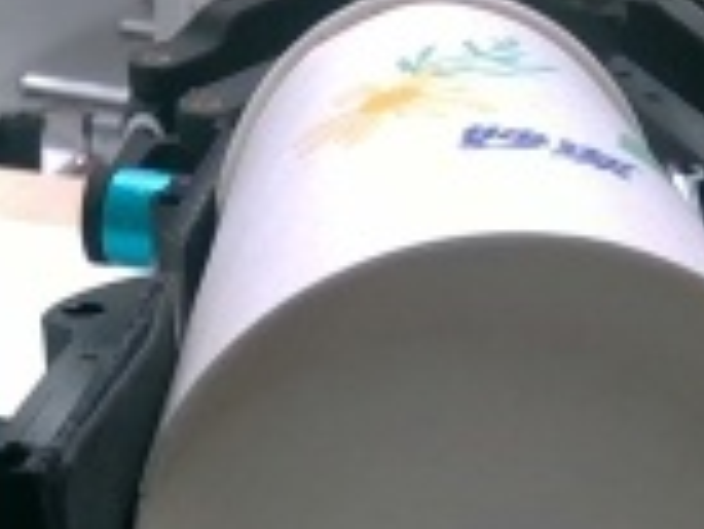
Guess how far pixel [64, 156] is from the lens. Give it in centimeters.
~231.6 centimeters.
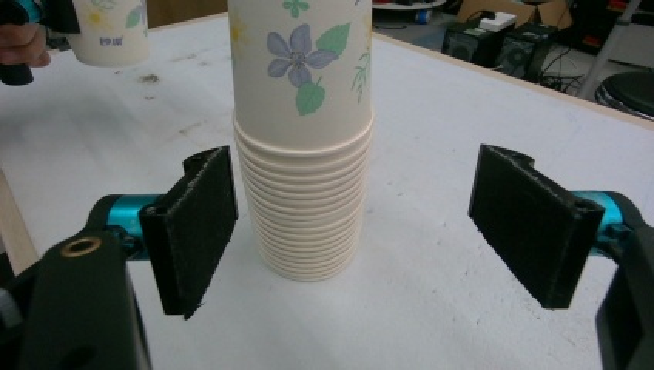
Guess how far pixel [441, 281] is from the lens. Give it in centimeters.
~21.4 centimeters.
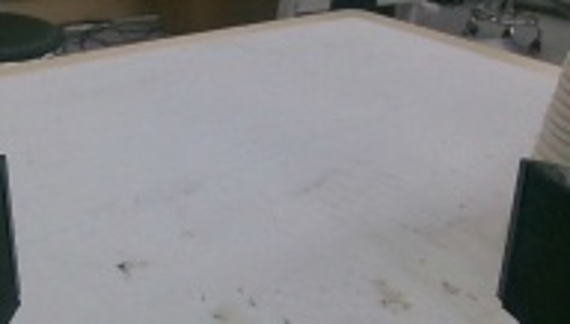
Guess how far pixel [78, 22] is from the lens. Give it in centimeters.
~273.7 centimeters.
